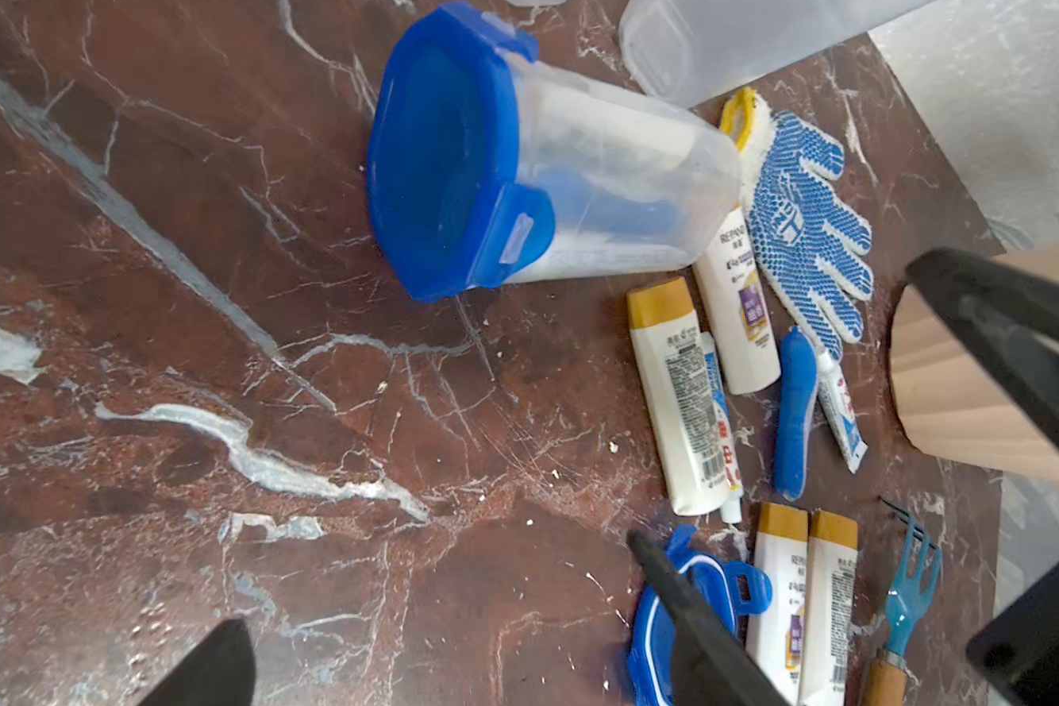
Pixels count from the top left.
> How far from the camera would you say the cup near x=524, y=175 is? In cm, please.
15.9 cm
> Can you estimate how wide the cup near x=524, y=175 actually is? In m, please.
0.078 m
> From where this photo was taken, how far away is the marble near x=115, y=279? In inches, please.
6.8 in
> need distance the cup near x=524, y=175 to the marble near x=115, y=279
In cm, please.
13.4 cm
